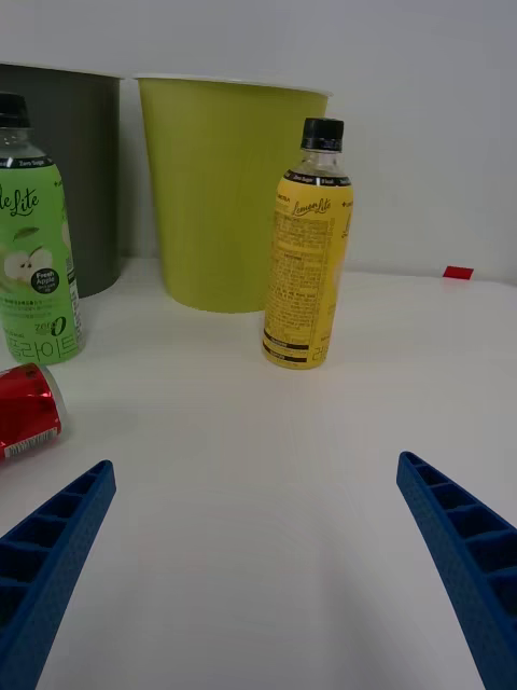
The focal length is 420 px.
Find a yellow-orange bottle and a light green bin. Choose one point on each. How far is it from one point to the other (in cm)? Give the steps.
Yellow-orange bottle: at (306, 247), depth ≈ 33.1 cm
Light green bin: at (221, 188), depth ≈ 40.9 cm
Offset across the image ≈ 10.5 cm
Depth offset = 40.9 − 33.1 = 7.8 cm
Total distance = √(offset across the image² + depth offset²) = √(10.5² + 7.8²) = 13.1 cm
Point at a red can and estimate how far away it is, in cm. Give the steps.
Pixel: (25, 411)
Edges: (32, 363), (32, 445)
Apparent size = 445 − 363 = 82 px
Real size ≈ 5.2 cm
Depth = focal length × real size ÷ apparent size = 420 × 5.2 ÷ 82 = 26.6 cm
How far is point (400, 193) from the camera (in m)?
0.59
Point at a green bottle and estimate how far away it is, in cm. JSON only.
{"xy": [33, 270], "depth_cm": 32.5}
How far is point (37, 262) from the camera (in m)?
0.32
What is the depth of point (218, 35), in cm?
49.0
